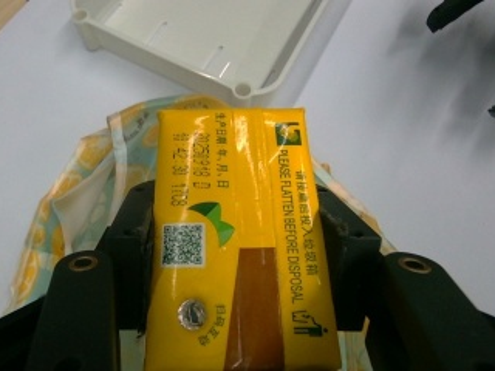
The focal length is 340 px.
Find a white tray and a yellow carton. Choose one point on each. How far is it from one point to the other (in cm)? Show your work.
White tray: pixel (226, 45), depth ≈ 32.2 cm
Yellow carton: pixel (242, 313), depth ≈ 7.6 cm
Offset in the image plane ≈ 16.5 cm
Depth offset = 32.2 - 7.6 = 24.6 cm
Total distance = √(offset in the image plane² + depth offset²) = √(16.5² + 24.6²) = 29.6 cm
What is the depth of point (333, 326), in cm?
7.5
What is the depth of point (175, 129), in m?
0.10
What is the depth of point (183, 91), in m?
0.31
